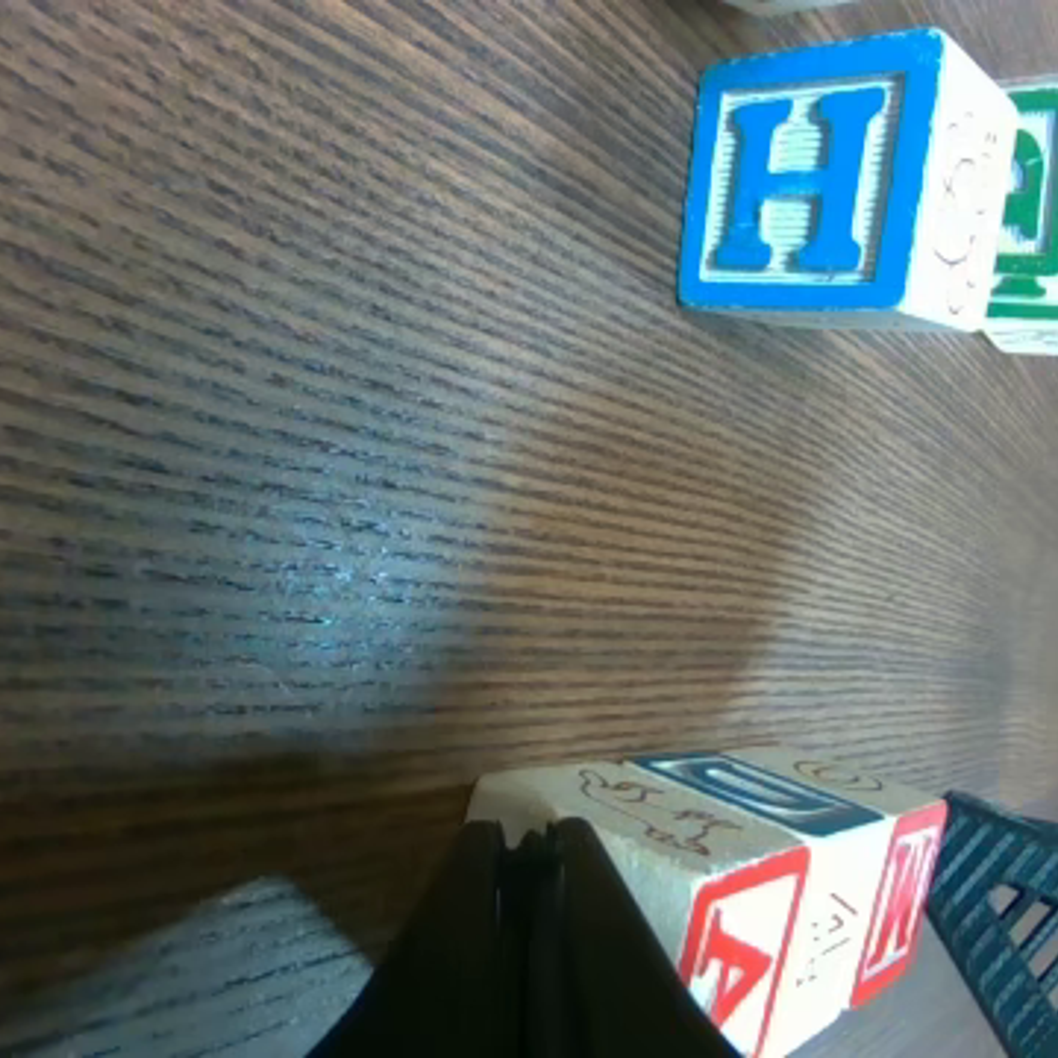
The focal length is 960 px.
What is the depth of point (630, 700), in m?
0.134
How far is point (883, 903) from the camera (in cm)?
13.7
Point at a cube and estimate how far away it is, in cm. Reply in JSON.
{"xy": [853, 136], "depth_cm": 10.6}
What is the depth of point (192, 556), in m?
0.078
